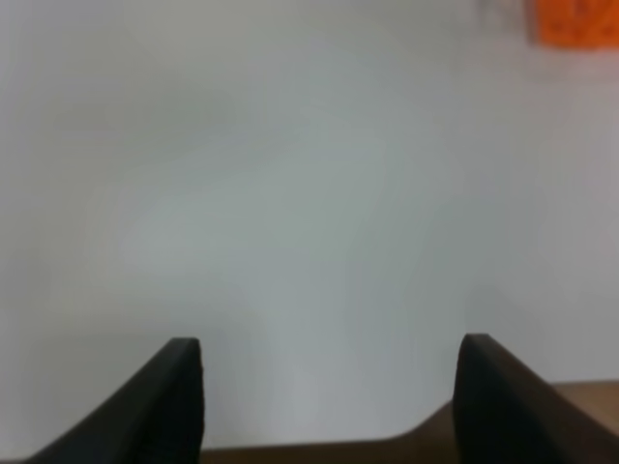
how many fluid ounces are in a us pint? there are 16 us fluid ounces in a us pint.
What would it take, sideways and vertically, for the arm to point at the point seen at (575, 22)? right by 17.2 centimeters; up by 5.2 centimeters
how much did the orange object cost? i can't tell its price from a photo.
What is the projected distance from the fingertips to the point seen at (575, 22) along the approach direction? 31.5 centimeters
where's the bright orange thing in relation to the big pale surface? at its top right corner
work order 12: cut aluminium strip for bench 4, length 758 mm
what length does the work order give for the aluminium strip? 758 mm
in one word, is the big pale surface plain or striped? plain
